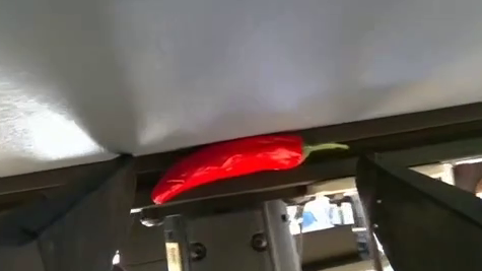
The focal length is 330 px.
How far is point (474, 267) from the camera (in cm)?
6.3
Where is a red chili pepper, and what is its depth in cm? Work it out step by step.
Location: (235, 157)
Endpoints: (240, 139), (250, 173)
Apparent size = √((250 − 240)² + (173 − 139)²) = 35 px
True size ≈ 1.1 cm
Distance from the camera = focal length × true size / apparent size = 330 × 1.1 / 35 = 10.4 cm
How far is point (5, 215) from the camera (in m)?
0.07
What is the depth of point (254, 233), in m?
0.11
